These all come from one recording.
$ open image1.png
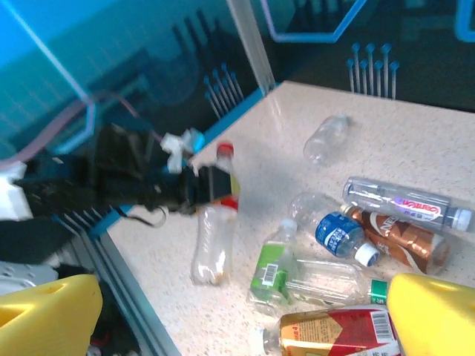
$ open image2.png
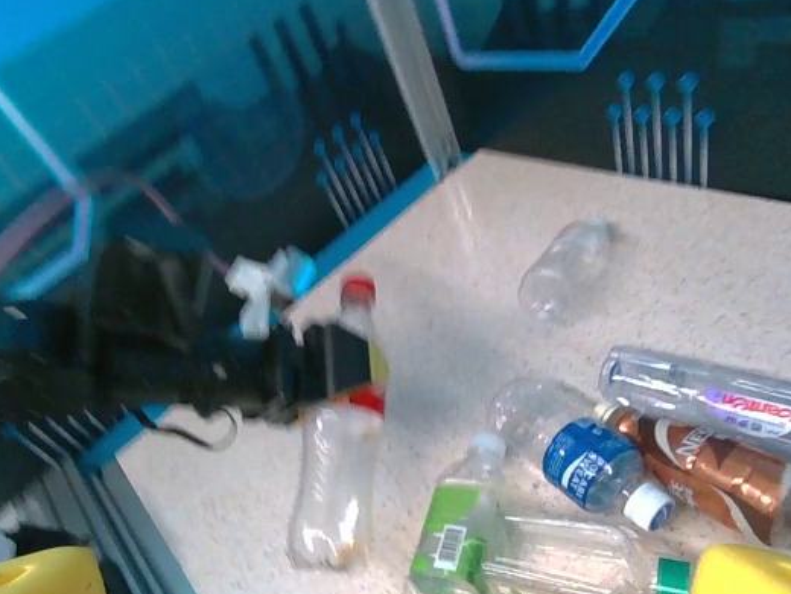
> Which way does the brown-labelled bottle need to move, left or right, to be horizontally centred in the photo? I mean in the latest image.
left
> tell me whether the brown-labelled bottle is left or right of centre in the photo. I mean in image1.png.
right
